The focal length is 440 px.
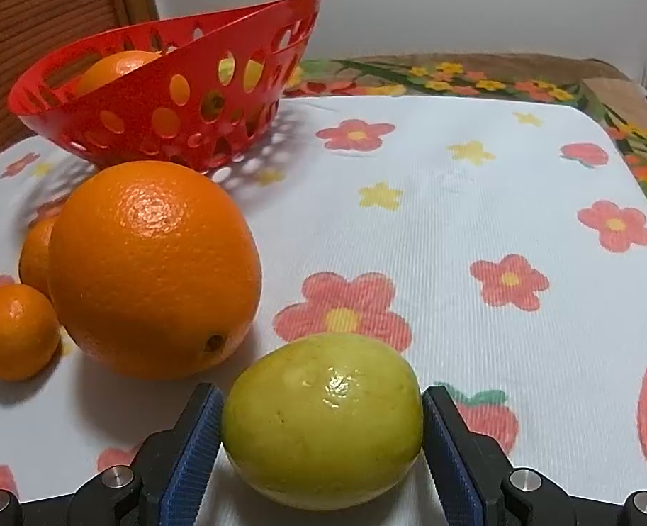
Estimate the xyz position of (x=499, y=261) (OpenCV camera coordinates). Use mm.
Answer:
(79, -1, 185)

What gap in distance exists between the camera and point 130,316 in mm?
115

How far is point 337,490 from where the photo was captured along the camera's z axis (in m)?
0.094

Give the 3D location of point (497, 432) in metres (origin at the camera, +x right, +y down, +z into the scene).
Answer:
(0.056, 0.054, 0.126)

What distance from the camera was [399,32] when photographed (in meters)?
1.834

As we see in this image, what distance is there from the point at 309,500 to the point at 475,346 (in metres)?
0.087

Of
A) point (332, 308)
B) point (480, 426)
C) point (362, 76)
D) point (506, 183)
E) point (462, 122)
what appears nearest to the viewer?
point (480, 426)

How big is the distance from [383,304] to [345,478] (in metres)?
0.091

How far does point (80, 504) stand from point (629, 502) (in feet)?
0.340

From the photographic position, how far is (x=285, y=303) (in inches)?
7.21

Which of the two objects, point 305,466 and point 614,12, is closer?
point 305,466

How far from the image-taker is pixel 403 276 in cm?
18.6

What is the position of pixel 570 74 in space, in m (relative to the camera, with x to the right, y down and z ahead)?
(0.736, -0.572, 1.070)

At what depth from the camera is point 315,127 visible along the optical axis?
315 millimetres

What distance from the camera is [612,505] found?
0.064 metres

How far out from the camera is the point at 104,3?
100.4 centimetres

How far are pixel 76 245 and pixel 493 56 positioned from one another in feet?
4.568

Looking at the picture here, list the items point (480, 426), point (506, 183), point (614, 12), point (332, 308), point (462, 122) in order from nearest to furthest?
point (480, 426) < point (332, 308) < point (506, 183) < point (462, 122) < point (614, 12)

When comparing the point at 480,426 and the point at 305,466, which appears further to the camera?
the point at 480,426

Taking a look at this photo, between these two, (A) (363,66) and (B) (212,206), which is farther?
(A) (363,66)

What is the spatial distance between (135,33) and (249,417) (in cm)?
38.9

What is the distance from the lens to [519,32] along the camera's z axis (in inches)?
66.02

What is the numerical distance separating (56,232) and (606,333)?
20.7 centimetres
